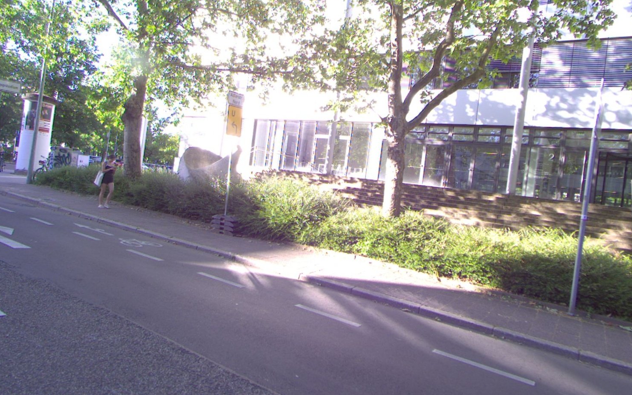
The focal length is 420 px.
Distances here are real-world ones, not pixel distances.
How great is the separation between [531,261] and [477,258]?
3.08ft

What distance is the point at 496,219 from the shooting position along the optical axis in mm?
14083

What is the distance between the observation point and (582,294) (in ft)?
22.8

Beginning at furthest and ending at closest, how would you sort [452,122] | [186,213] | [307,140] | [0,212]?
[307,140], [452,122], [186,213], [0,212]

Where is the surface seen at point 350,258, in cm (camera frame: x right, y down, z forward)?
(74, 127, 921)

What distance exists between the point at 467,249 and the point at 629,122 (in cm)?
1380

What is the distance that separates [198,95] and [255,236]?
28.7 ft

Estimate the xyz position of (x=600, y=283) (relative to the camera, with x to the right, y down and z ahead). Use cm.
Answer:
(472, 138, 698)

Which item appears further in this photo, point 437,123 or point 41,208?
point 437,123

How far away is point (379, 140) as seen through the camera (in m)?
24.3

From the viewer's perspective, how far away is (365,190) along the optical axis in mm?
17868

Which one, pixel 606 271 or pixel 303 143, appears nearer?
pixel 606 271

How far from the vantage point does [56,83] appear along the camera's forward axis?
4037 cm

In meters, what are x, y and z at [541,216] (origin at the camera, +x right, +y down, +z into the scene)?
(7.46, 0.59, 13.88)

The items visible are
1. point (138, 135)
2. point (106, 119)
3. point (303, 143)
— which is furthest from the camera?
point (303, 143)

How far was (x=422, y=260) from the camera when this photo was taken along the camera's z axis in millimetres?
8415

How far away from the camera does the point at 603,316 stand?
675 cm

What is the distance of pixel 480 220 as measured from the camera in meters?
14.3

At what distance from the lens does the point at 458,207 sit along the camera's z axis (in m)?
15.4

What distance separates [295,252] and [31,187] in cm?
1273

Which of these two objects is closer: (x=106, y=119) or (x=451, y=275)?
(x=451, y=275)

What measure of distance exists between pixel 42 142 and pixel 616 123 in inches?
1078

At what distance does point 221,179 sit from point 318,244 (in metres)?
4.21
